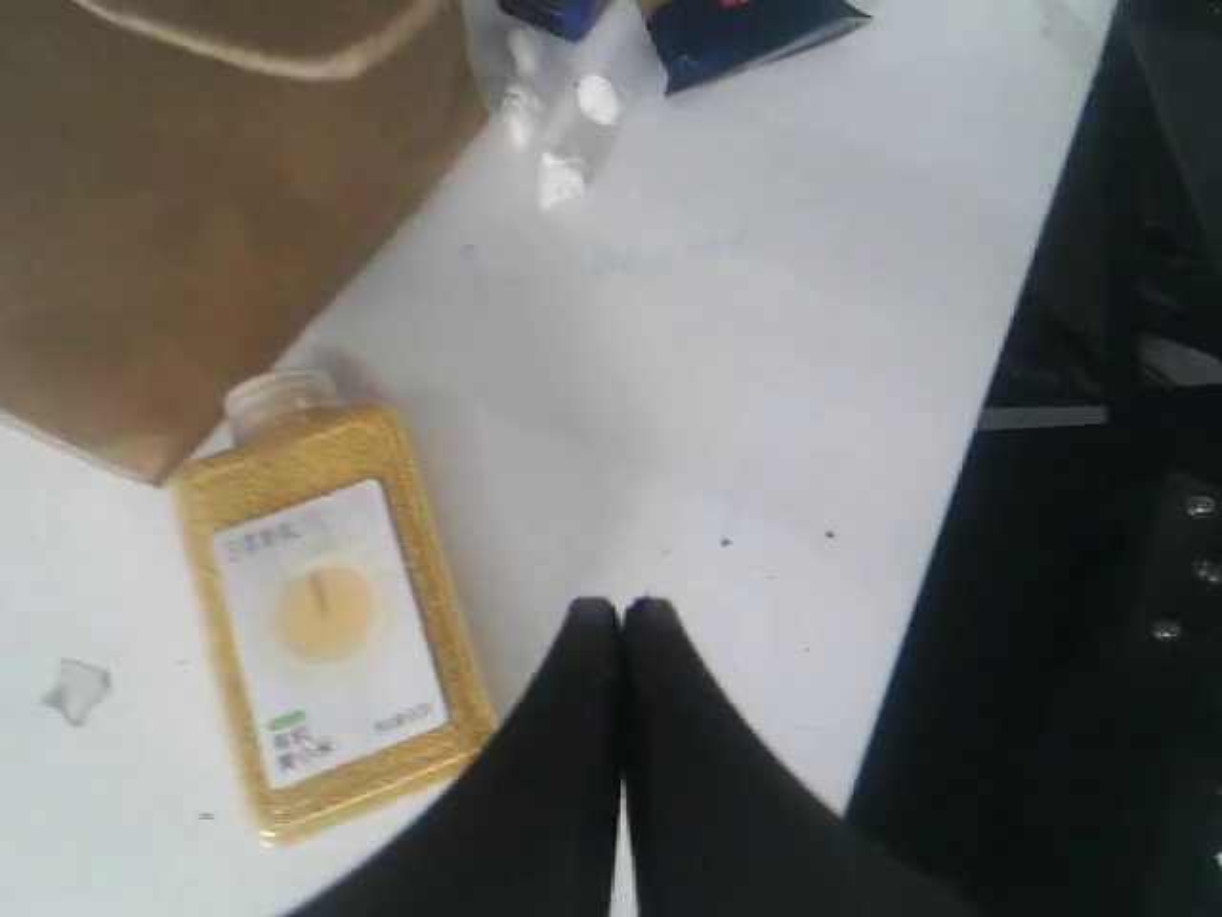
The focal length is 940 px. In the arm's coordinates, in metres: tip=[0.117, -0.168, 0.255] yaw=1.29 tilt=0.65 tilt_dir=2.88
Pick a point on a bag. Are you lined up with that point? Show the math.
Bag: pixel (210, 161)
Where the gripper would land, going straight down: (623, 691)
Offset right in the picture ≈ -0.115 m
Offset up in the picture ≈ 0.144 m
Picture right, in the arm's axes = (cos(yaw), sin(yaw)) = (cos(1.29), sin(1.29)) = (0.277, 0.961)
Picture up, in the arm's axes = (-sin(yaw), cos(yaw)) = (-0.961, 0.277)
Move = offset right * picture right + offset up * picture up = -0.115 * (0.277, 0.961) + 0.144 * (-0.961, 0.277) = (-0.170, -0.071) m
New position = tip + move = (0.117, -0.168) + (-0.170, -0.071) = (-0.053, -0.239) m
Distance to move = sqrt((-0.170)^2 + (-0.071)^2) = 0.184 m
Lined up (within 0.02 m)? 0.184 >= 0.02, so no
